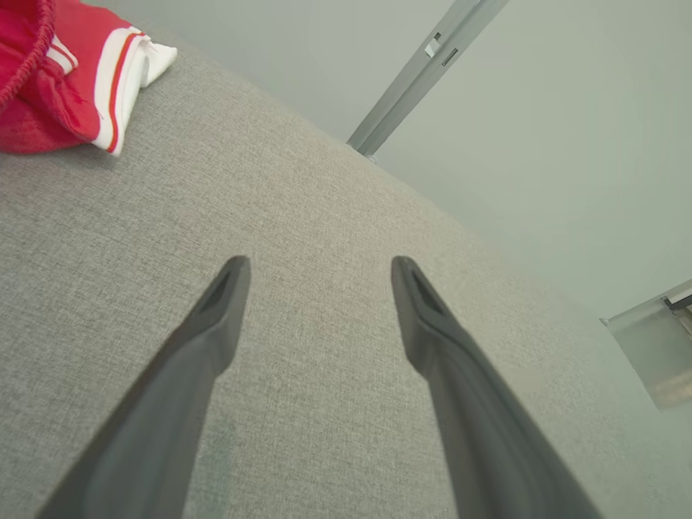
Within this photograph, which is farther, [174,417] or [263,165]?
[263,165]

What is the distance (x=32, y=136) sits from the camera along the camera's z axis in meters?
0.159

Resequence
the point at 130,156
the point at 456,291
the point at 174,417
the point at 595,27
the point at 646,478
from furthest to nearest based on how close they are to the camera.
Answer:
the point at 595,27 > the point at 646,478 > the point at 456,291 > the point at 130,156 > the point at 174,417

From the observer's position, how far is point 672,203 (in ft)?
2.857

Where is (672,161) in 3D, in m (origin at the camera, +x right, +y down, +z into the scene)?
(0.704, -0.213, 0.794)

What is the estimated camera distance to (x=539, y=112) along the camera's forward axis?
28.50 inches

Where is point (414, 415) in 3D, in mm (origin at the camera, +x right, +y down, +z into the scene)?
(43, 99, 231)

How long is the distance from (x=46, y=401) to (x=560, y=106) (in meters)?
0.877

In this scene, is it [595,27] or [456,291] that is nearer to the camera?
[456,291]

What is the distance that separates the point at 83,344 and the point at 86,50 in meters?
0.181

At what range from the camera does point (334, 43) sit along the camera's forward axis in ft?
2.048

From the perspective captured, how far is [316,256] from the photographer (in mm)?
257

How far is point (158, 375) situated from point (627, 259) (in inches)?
48.26

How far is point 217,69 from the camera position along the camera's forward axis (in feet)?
1.154

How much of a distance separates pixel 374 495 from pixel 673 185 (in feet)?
3.332

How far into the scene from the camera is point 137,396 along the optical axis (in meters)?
0.059

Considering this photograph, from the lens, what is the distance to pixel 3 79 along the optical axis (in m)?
0.140

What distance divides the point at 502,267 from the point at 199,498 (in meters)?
0.438

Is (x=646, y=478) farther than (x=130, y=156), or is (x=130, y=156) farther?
(x=646, y=478)

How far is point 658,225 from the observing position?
0.916 m

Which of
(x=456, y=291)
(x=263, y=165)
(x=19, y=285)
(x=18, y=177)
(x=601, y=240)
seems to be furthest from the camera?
(x=601, y=240)

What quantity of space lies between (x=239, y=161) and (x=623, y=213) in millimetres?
975

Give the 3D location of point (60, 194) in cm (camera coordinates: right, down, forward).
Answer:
(-14.9, -3.4, 16.6)
